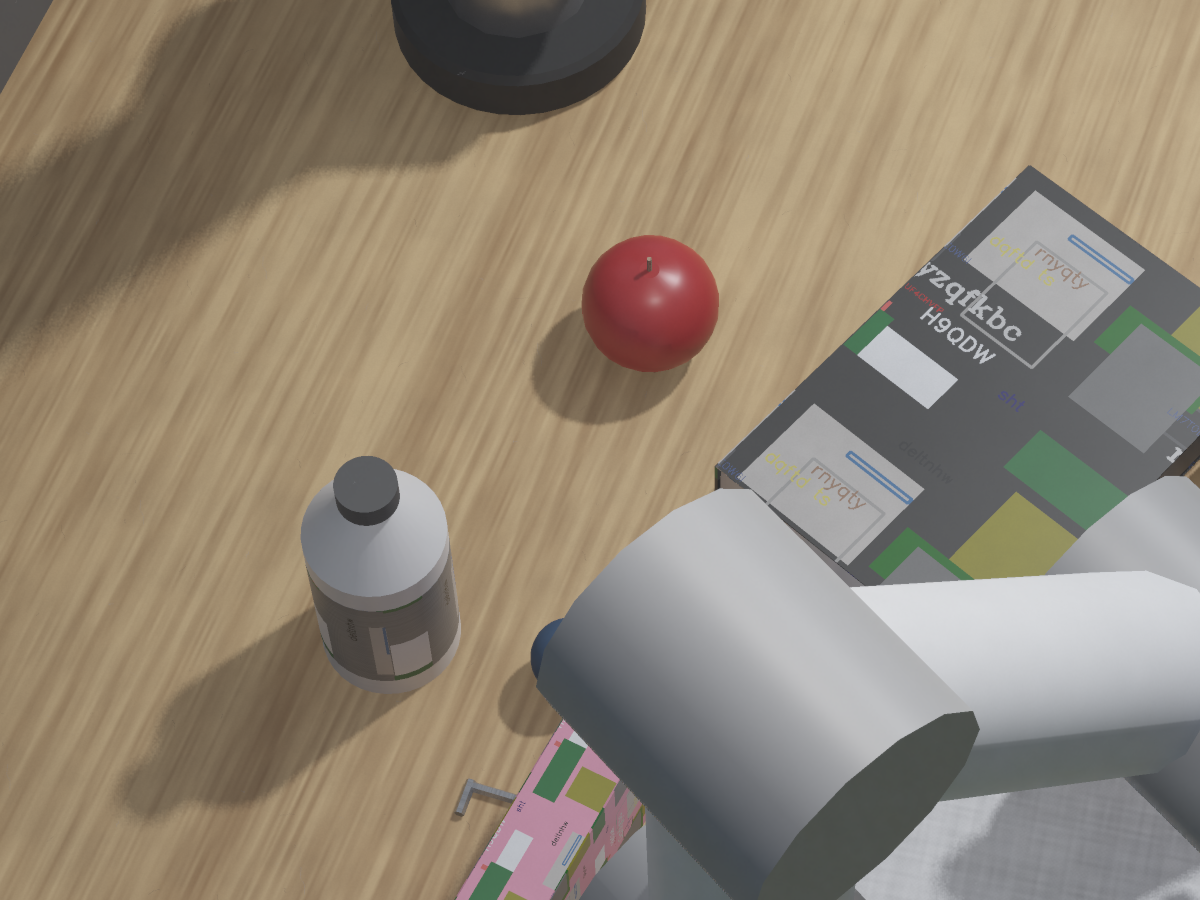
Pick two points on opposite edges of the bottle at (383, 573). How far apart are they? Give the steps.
Physical size ≈ 6.8 cm
Edges: (311, 588), (451, 560)
Apparent size = √((451 - 311)² + (588 - 560)²) = 143 px
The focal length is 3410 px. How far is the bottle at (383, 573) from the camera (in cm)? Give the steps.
Distance from the camera = focal length · physical size / apparent size = 3410 · 6.8 / 143 = 162.2 cm
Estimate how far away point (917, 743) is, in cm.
114.6
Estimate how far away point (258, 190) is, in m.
1.840
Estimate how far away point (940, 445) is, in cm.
171.2
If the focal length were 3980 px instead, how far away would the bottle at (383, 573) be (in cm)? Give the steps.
Distance from the camera = focal length · physical size / apparent size = 3980 · 6.8 / 143 = 189.3 cm
